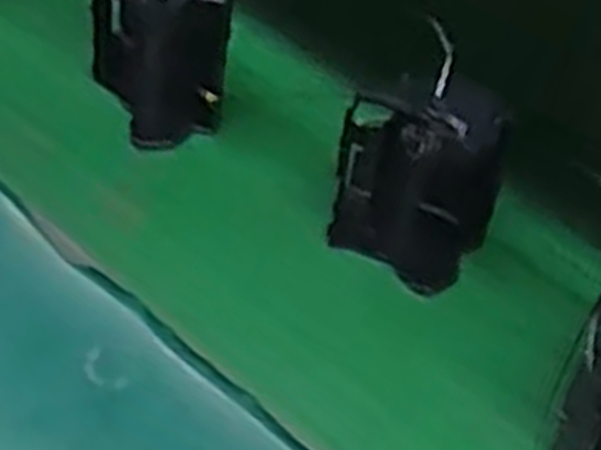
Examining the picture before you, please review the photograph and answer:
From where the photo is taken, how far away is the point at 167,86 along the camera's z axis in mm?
432

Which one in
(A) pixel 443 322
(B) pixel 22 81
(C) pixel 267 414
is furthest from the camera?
(B) pixel 22 81

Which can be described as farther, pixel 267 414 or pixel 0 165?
pixel 0 165

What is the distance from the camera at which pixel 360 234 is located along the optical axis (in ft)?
1.34

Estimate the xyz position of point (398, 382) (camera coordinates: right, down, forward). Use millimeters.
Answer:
(32, 51, 380)

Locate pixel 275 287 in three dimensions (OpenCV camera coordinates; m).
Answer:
(-0.009, 0.021, 0.396)

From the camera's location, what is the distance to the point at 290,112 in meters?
0.45

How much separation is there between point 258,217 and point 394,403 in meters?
0.09

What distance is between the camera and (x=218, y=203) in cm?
41.8

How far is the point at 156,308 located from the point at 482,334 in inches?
4.42

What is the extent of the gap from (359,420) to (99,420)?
0.08 m

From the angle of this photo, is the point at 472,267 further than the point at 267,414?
Yes

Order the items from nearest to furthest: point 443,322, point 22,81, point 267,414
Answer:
point 267,414, point 443,322, point 22,81

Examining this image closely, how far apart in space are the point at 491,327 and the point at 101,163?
5.96 inches

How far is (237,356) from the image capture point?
37.0 centimetres

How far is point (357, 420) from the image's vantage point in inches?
14.37

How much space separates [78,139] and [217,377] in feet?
0.39

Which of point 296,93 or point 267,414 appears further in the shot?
point 296,93

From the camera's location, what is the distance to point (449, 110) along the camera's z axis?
37.1 cm

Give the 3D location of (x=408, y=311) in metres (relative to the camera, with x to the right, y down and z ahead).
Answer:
(0.037, 0.030, 0.400)

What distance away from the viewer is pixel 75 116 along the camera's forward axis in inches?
17.20

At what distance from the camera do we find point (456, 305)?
0.41 metres
